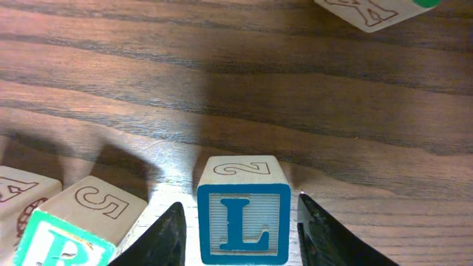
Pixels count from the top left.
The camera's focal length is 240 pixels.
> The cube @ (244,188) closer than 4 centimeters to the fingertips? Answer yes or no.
yes
